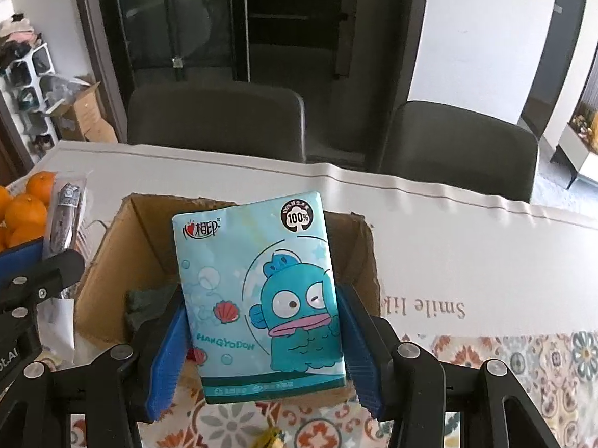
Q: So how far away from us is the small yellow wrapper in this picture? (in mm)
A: 242
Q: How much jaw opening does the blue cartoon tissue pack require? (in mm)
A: 51
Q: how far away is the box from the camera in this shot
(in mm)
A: 267
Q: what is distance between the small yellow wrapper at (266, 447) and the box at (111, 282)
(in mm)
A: 221
